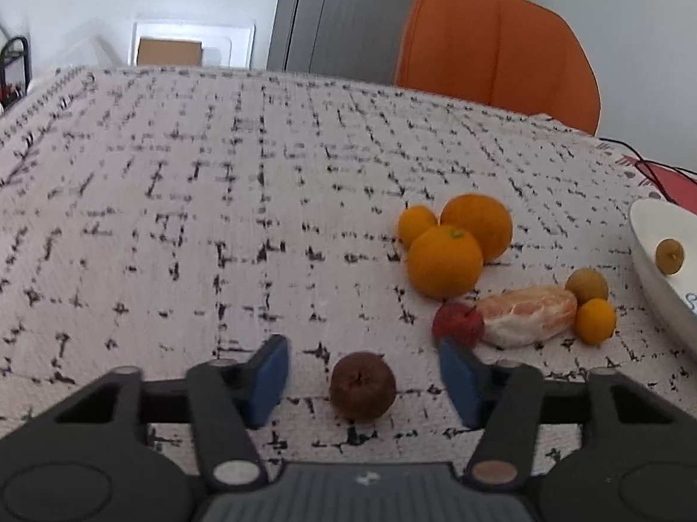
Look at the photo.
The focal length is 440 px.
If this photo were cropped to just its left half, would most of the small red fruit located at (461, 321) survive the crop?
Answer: no
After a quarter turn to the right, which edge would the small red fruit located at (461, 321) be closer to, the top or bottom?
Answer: bottom
